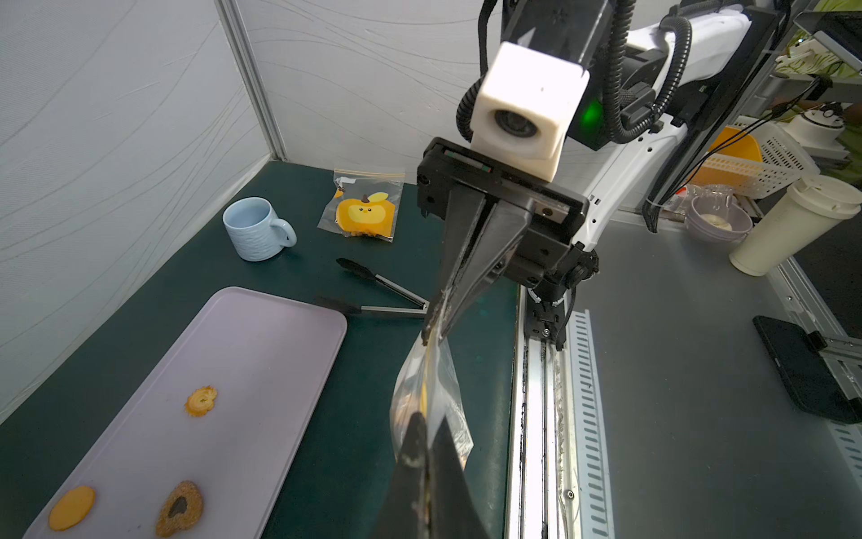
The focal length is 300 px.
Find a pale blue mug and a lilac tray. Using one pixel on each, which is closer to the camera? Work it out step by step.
Pale blue mug: pixel (261, 234), depth ~ 59.6 cm
Lilac tray: pixel (258, 345), depth ~ 51.4 cm
Comparison: 51.4 < 59.6
Closer to the camera: lilac tray
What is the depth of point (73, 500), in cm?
37.7
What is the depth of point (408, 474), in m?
0.069
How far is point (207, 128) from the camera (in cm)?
68.5
